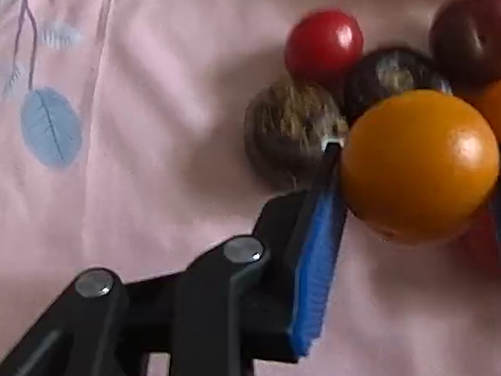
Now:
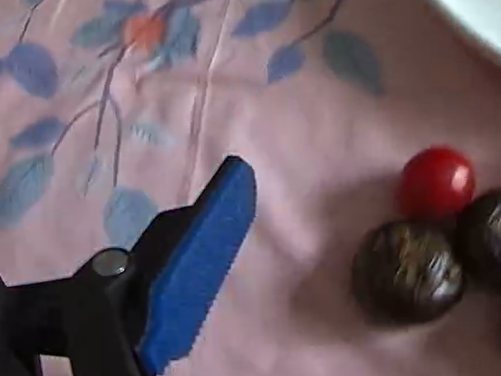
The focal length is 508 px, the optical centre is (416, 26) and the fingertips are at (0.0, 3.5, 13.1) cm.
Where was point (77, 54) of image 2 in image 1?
out of view
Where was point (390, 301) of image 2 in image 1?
[279, 159]
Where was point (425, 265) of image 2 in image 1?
[309, 117]
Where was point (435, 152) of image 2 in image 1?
[321, 14]
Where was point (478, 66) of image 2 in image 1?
out of view
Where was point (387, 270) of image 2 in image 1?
[272, 125]
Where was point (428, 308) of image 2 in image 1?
[316, 161]
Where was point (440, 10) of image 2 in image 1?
out of view
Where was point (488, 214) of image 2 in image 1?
[375, 69]
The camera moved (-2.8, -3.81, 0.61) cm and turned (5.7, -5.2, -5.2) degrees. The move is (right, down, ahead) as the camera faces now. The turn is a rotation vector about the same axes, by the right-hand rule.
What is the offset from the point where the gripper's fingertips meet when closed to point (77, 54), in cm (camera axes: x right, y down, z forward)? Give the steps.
Same point in image 1: out of view, so can't triangulate
Depth ~ 22.1 cm
Right of the camera ~ -17.7 cm
Down from the camera ~ 1.5 cm
From the fingertips = (right, down, depth) - fingertips = (-17.7, 1.5, 22.1) - (0.0, 3.5, 13.1) = (-17.7, -2.0, 9.0) cm
Would the fingertips close on that exact spot? no
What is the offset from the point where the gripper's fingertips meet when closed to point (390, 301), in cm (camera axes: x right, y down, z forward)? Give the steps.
Same point in image 1: (279, 159)
Lens distortion: too large to triangulate
Depth ~ 15.5 cm
Right of the camera ~ -0.9 cm
Down from the camera ~ 9.4 cm
From the fingertips = (right, down, depth) - fingertips = (-0.9, 9.4, 15.5) - (0.0, 3.5, 13.1) = (-0.9, 5.9, 2.4) cm
Would the fingertips close on that exact spot? no
